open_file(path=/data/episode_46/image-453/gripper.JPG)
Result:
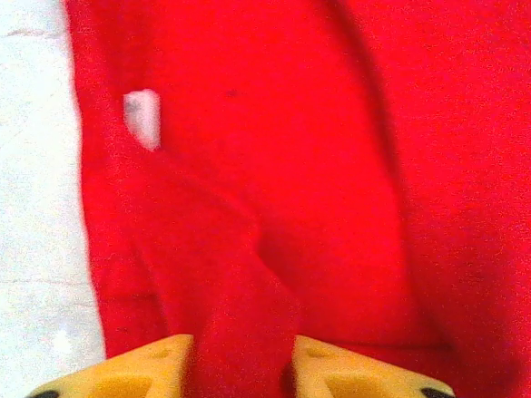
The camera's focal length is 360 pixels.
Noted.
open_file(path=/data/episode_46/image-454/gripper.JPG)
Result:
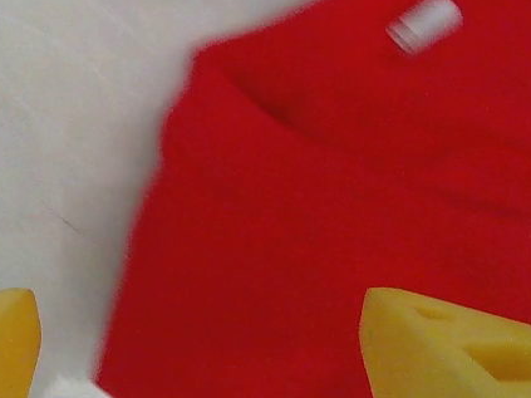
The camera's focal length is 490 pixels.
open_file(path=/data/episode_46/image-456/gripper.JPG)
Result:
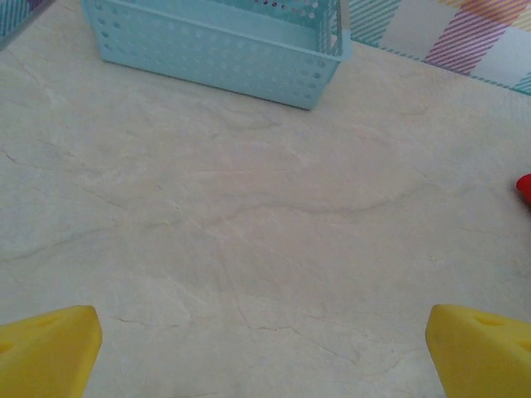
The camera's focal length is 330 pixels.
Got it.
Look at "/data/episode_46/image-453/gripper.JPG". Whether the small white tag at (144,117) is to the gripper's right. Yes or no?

No

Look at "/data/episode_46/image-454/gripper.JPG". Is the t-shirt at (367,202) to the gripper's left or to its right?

right

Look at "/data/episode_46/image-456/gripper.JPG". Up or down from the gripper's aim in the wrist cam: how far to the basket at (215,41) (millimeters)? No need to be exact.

up: 73

